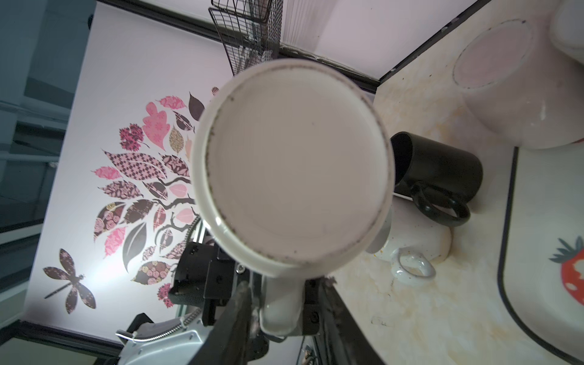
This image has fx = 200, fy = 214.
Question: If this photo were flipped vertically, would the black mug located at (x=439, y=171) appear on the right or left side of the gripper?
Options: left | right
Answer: right

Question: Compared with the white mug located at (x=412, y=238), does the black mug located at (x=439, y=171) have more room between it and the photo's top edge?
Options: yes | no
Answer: no

